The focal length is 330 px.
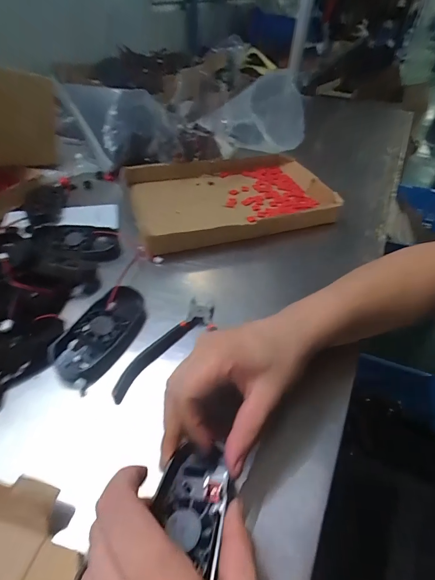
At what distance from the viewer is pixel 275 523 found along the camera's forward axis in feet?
0.786

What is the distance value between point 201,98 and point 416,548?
3.555 feet

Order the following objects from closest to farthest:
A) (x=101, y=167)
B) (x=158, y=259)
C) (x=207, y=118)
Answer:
(x=158, y=259), (x=101, y=167), (x=207, y=118)

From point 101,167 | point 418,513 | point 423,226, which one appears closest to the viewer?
point 418,513

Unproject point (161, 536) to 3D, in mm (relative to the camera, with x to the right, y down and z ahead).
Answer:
(-27, 120, 161)

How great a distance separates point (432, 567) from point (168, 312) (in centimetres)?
51.7

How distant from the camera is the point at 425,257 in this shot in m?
0.362

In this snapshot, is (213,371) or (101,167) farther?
(101,167)

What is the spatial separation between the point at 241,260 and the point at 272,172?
26.3 cm

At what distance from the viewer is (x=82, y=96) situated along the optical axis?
631 millimetres

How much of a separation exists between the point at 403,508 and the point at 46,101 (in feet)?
3.061

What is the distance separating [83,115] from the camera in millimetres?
640

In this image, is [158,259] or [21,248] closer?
[21,248]

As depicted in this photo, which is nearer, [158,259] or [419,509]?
[158,259]

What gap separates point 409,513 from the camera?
0.503 m

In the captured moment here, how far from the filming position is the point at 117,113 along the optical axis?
635 mm

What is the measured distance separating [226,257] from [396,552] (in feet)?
1.624

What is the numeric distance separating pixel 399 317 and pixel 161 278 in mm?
276

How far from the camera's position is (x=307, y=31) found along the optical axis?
1475mm

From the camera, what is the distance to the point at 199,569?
0.618 ft

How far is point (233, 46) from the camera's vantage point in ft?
4.029

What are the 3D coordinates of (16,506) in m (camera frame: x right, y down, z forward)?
(-0.138, 0.149, 0.228)

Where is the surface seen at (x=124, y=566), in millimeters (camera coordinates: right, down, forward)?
(-42, 126, 151)
